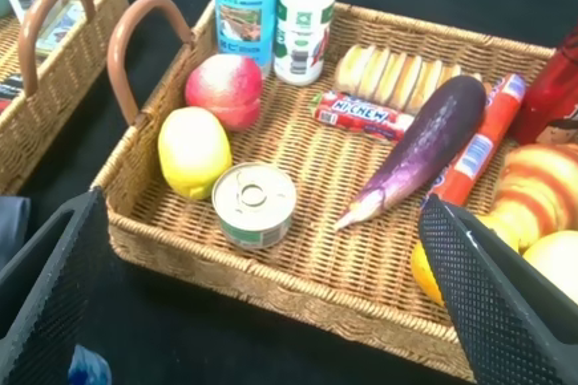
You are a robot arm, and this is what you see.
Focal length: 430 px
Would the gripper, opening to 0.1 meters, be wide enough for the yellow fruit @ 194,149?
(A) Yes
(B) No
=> (A)
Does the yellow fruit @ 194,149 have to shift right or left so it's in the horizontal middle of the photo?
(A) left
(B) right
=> (B)
